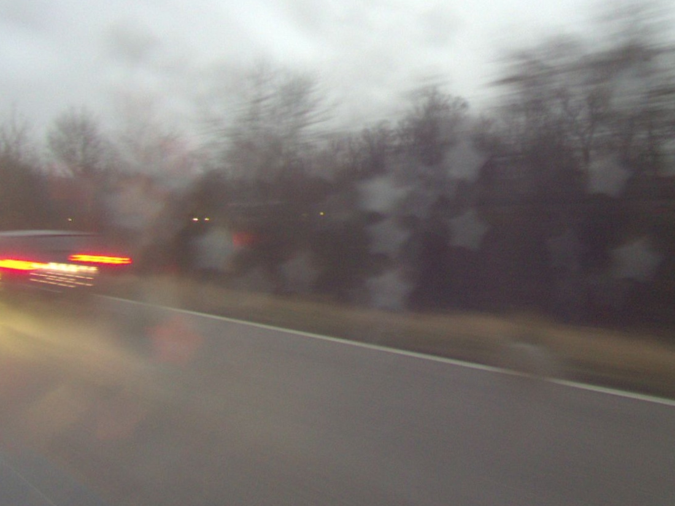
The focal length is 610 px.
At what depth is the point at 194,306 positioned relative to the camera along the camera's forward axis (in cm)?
1115

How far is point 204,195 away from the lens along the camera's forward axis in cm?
2013

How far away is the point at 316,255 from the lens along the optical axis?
48.4 ft

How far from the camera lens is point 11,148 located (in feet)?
116

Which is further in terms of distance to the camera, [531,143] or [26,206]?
[26,206]

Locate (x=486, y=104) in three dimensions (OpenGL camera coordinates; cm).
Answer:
(373, 362, -1481)

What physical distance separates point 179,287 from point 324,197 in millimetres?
6002

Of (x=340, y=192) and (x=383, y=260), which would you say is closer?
(x=383, y=260)

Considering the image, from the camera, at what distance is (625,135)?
9.75 meters

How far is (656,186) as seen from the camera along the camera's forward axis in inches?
356

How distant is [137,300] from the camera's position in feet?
28.5

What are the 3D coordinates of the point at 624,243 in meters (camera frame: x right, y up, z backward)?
(5.01, 0.15, -10.13)

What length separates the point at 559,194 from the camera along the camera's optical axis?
9.82 metres

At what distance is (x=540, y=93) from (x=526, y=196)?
1935 millimetres

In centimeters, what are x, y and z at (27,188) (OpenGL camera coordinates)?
(-1590, 335, -3436)

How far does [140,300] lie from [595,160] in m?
7.38

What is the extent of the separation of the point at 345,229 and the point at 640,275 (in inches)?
264

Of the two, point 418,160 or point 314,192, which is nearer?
point 418,160

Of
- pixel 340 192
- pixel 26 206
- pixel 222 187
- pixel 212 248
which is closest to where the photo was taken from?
pixel 340 192

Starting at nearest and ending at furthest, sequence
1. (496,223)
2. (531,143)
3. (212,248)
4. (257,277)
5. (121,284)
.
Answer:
1. (121,284)
2. (531,143)
3. (496,223)
4. (257,277)
5. (212,248)

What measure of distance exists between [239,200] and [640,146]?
1251 cm

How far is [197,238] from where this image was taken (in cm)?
1906

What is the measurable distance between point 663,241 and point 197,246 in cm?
1363
